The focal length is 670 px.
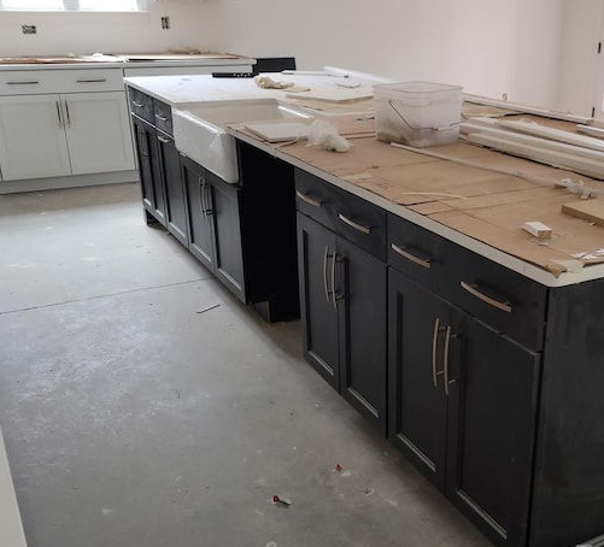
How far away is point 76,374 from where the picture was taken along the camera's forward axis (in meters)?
2.66

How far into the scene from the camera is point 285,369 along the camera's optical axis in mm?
2651

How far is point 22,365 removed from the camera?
2733mm

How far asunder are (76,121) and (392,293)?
13.5 feet

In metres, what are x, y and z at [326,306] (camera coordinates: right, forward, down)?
(0.08, 2.31, 0.11)

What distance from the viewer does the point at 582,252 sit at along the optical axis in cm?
131

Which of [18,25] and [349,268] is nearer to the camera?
[349,268]

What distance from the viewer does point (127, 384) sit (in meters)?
2.57

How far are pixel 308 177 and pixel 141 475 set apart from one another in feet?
3.58

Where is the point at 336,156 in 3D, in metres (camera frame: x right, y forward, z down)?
(0.12, 2.23, -0.39)

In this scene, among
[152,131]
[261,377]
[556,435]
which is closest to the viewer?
[556,435]

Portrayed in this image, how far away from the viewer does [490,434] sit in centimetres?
157

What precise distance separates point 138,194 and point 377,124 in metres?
3.18

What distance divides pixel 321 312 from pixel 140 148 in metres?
2.31

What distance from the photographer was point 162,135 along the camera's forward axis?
12.0 ft

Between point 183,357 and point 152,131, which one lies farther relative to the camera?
point 152,131

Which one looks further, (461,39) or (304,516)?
(461,39)

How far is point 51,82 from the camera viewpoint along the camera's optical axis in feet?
16.6

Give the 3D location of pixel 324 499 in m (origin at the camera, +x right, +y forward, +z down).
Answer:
(0.07, 1.94, 0.66)

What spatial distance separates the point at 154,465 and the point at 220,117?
173 centimetres

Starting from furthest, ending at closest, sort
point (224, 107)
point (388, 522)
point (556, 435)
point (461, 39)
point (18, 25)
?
point (461, 39)
point (18, 25)
point (224, 107)
point (388, 522)
point (556, 435)

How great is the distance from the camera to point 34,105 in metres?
5.06

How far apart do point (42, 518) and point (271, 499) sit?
0.64 meters
